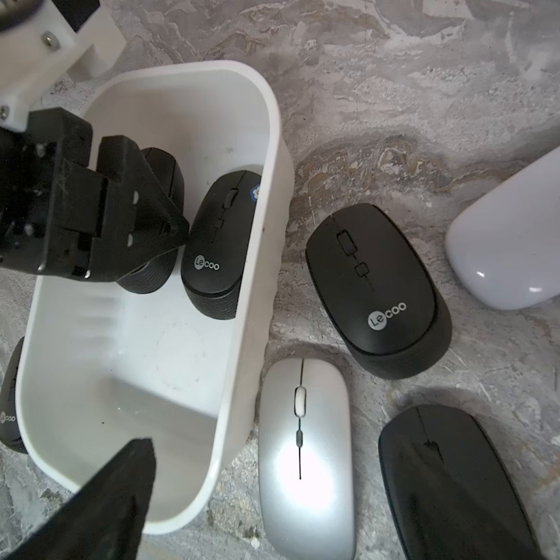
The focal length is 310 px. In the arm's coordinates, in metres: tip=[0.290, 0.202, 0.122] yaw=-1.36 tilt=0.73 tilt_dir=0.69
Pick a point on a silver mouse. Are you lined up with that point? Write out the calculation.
Silver mouse: at (301, 436)
Spot straight below the gripper: (338, 398)
Error right in the picture ≈ -0.022 m
Error up in the picture ≈ -0.021 m
Picture right, in the arm's axes = (cos(yaw), sin(yaw)) = (cos(-1.36), sin(-1.36)) = (0.209, -0.978)
Picture up, in the arm's axes = (-sin(yaw), cos(yaw)) = (0.978, 0.209)
Move = error right × picture right + error up × picture up = -0.022 × (0.209, -0.978) + (-0.021) × (0.978, 0.209) = (-0.025, 0.017) m
Goal = tip + move = (0.290, 0.202) + (-0.025, 0.017) = (0.265, 0.219) m
Length of the move = √((-0.025)² + 0.017²) = 0.030 m
Lined up (within 0.02 m)? 0.030 ≥ 0.02, so no
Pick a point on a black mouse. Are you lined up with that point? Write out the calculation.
Black mouse: at (148, 279)
Spot straight below the gripper: (338, 398)
Error right in the picture ≈ -0.136 m
Error up in the picture ≈ 0.069 m
Picture right, in the arm's axes = (cos(yaw), sin(yaw)) = (cos(-1.36), sin(-1.36)) = (0.209, -0.978)
Picture up, in the arm's axes = (-sin(yaw), cos(yaw)) = (0.978, 0.209)
Move = error right × picture right + error up × picture up = -0.136 × (0.209, -0.978) + 0.069 × (0.978, 0.209) = (0.039, 0.147) m
Goal = tip + move = (0.290, 0.202) + (0.039, 0.147) = (0.329, 0.349) m
Length of the move = √(0.039² + 0.147²) = 0.152 m
Lined up (within 0.02 m)? 0.152 ≥ 0.02, so no
